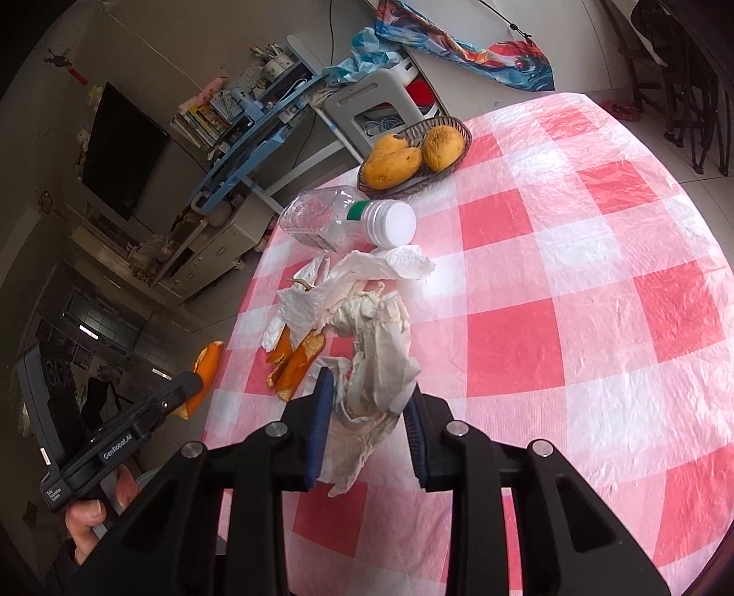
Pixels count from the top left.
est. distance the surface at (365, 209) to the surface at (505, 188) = 12 cm
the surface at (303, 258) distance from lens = 33 cm
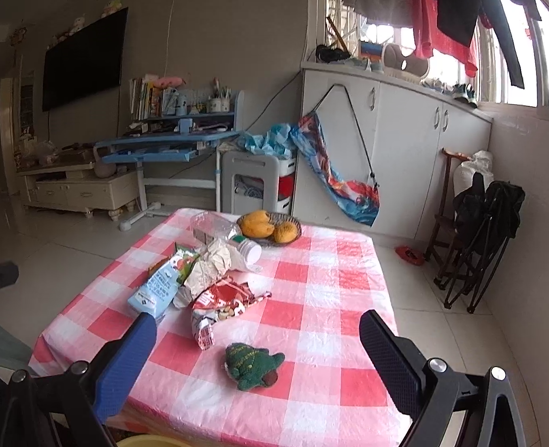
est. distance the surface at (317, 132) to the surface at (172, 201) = 117 cm
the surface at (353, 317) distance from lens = 33 cm
